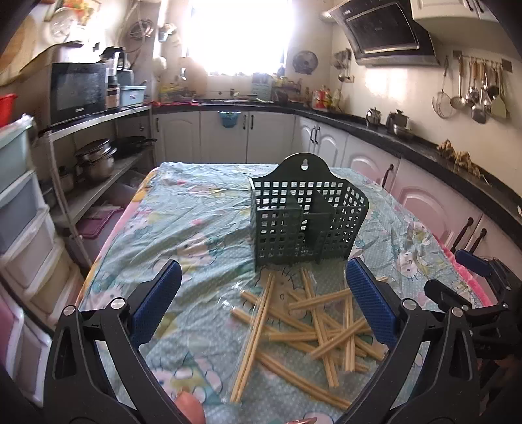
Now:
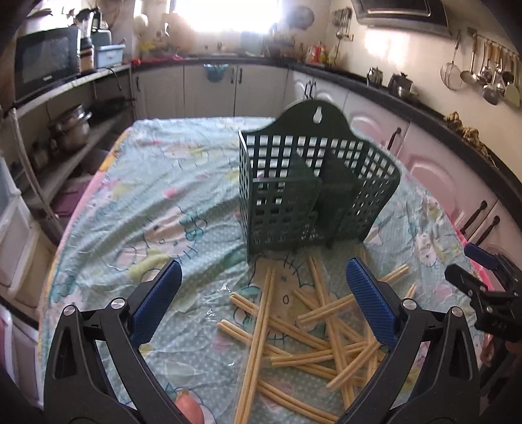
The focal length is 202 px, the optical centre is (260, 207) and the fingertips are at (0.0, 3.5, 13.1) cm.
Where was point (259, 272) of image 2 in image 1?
[263, 277]
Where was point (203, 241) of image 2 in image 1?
[222, 256]
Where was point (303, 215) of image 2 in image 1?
[294, 235]
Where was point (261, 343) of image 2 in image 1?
[260, 325]
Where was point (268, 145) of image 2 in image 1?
[270, 188]
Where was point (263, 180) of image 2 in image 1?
[265, 210]
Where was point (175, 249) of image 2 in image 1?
[201, 261]
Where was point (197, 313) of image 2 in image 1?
[215, 303]
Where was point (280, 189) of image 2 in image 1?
[276, 216]
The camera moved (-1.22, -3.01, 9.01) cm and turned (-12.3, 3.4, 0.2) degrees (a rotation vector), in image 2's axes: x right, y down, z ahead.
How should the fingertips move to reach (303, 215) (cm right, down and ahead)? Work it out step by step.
Match in image 1: (294, 235)
Lens distortion: small
With the camera's turn undone = (294, 235) rotated by (12.3, -3.4, -0.2) degrees = (282, 191)
Disparity in y = 191 - 215 = -24 px
Pixels from centre = 191 - 207 = -16 px
Depth = (focal length * move down - pixels from centre * move ahead) / disparity = (202 * (-3.01) - (-16) * 9.01) / (-24) = (-608.02 - (-144.16)) / (-24) = -463.86 / (-24) = 19.3 cm
Right of the camera = (x - centre x) * depth / focal length = (303 - 260) * 19.3 / 202 = 4.1 cm
Down from the camera = (y - centre y) * depth / focal length = (215 - 207) * 19.3 / 202 = 0.8 cm
Offset = (right, down, depth) - fingertips = (4.1, 0.8, 19.3) - (0.0, 3.5, 13.1) = (4.1, -2.7, 6.2) cm
Between the fingers? no
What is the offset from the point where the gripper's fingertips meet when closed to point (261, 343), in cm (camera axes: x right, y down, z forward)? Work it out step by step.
Match in image 1: (260, 325)
Lens distortion: too large to triangulate
Estimated depth: about 14.8 cm
Right of the camera: about 0.0 cm
Down from the camera: about 12.0 cm
Offset = (right, down, depth) - fingertips = (0.0, 12.0, 14.8) - (0.0, 3.5, 13.1) = (0.0, 8.5, 1.7) cm
Between the fingers? no
